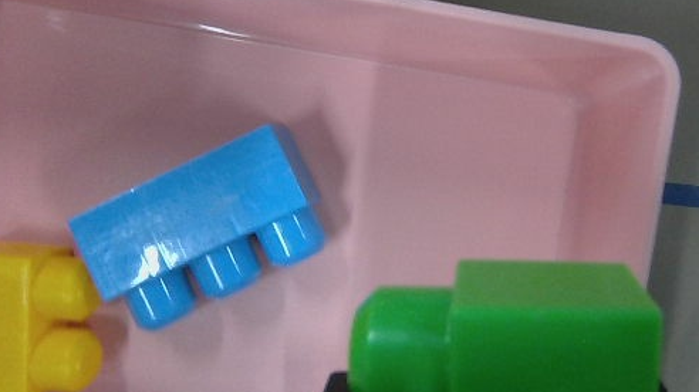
Q1. gripper aperture needed for the blue block? Round it. Spell it out.
A1. Six centimetres.

Q2. How long is the blue block at its longest point? Round it. Spell it out.
A2. Ten centimetres.

Q3. distance camera the blue block
Round it. Spell it out.
A3. Twenty-seven centimetres.

